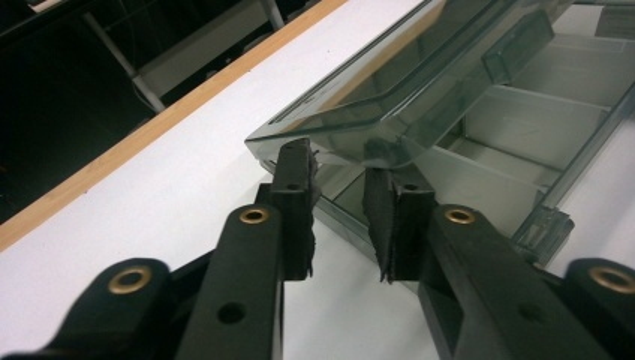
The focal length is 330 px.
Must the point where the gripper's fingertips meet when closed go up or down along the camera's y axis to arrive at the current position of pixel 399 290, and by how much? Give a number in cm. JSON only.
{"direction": "down", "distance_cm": 4.8}

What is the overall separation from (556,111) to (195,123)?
286 millimetres

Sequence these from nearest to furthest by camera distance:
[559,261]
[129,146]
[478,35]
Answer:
[478,35]
[559,261]
[129,146]

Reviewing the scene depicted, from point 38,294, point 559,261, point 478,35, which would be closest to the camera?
point 478,35

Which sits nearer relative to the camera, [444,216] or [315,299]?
[444,216]

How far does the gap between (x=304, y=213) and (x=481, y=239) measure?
0.040 m

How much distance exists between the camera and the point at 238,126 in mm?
287

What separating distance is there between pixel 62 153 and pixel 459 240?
176.8 centimetres

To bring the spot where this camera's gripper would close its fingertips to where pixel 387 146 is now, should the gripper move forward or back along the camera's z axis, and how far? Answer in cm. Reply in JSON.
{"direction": "back", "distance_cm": 1.7}

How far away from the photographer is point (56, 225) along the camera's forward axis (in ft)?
0.908

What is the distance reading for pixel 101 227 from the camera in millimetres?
255

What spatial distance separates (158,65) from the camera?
57.69 inches

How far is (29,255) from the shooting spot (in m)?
0.260

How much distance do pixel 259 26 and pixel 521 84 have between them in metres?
1.802

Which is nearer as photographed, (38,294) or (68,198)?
(38,294)

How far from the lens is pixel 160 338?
58 millimetres

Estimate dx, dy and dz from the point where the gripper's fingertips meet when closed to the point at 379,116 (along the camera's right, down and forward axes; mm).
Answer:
(8, -21, -16)

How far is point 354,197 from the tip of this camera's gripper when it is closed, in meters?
0.077

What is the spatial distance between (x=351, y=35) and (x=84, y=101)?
1417 millimetres

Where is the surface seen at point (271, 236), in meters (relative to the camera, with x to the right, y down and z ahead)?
(-0.010, 0.012, 0.069)

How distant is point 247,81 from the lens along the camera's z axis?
341 millimetres

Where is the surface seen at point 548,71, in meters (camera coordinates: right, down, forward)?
(0.129, -0.061, 0.180)

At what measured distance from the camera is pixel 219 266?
0.201 feet

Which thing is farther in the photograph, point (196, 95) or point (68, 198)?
point (196, 95)

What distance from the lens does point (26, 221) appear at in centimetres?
33.7

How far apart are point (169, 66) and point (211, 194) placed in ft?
4.921

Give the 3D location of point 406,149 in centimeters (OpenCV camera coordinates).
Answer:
(2.6, -0.9, 9.5)
